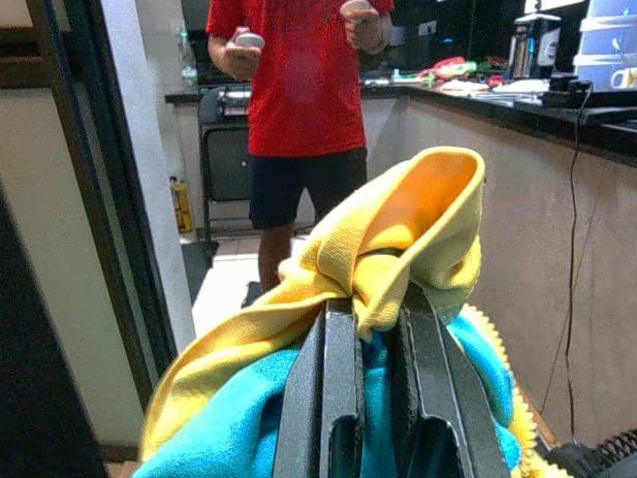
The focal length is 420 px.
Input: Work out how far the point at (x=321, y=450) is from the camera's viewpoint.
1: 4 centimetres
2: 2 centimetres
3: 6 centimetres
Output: 3
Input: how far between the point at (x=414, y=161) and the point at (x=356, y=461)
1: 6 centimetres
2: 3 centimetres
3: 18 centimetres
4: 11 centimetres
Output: 1
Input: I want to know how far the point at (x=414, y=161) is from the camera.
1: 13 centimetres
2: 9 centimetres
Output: 2
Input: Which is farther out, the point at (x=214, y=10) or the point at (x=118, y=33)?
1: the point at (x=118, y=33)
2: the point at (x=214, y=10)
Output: 2
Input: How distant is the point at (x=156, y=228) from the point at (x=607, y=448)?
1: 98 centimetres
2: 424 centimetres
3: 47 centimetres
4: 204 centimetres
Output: 1
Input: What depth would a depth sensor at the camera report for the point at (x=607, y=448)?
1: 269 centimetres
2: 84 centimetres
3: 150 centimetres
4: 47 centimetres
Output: 4
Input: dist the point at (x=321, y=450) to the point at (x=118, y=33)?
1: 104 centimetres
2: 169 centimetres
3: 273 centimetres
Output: 1
